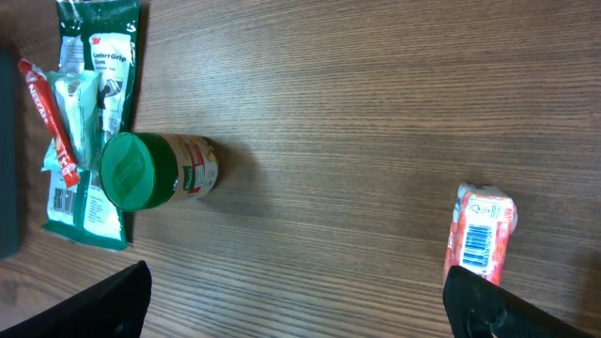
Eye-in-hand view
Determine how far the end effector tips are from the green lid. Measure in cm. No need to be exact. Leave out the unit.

20

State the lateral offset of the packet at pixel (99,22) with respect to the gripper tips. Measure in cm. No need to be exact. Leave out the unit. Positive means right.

-23

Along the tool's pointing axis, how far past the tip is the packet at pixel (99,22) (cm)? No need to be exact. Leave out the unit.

32

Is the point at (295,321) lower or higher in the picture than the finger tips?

lower

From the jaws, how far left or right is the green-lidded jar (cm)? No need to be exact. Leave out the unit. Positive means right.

-11

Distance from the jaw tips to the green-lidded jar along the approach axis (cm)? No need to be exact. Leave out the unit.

14

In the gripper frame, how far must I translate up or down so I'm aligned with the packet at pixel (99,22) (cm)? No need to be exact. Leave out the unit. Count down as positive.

-8

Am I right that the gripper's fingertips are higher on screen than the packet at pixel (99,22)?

no

